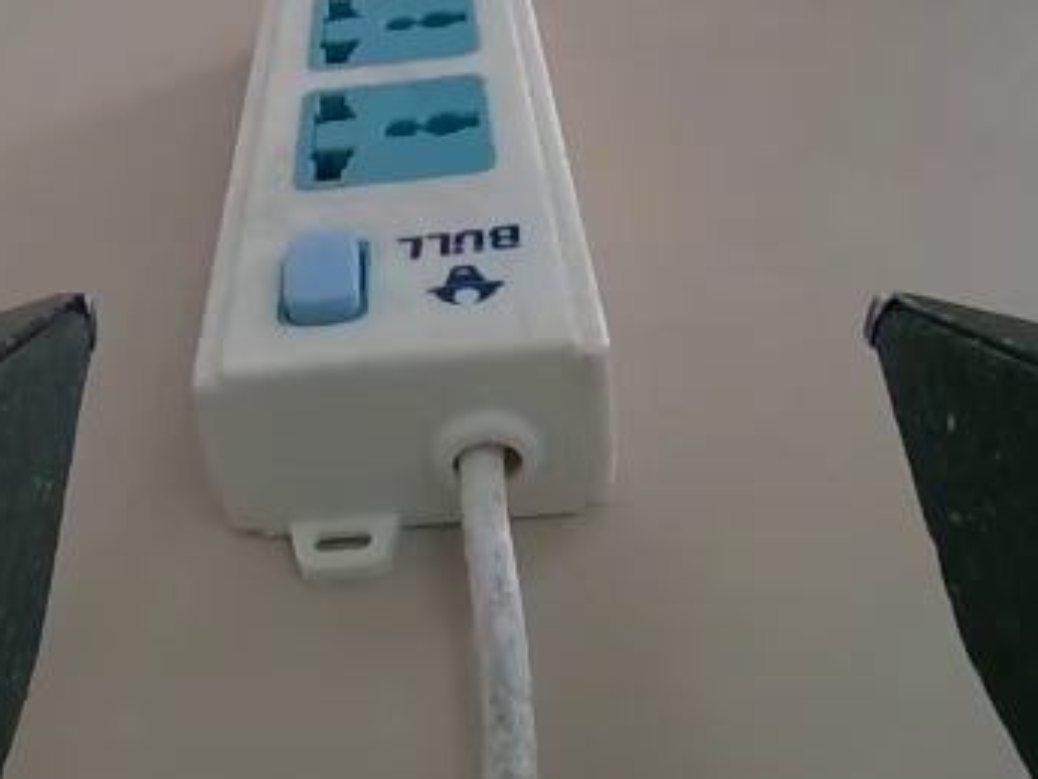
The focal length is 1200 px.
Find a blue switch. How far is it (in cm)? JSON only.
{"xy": [324, 270], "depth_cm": 16.6}
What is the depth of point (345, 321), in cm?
16.1
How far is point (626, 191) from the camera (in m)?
0.239
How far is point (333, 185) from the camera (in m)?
0.189
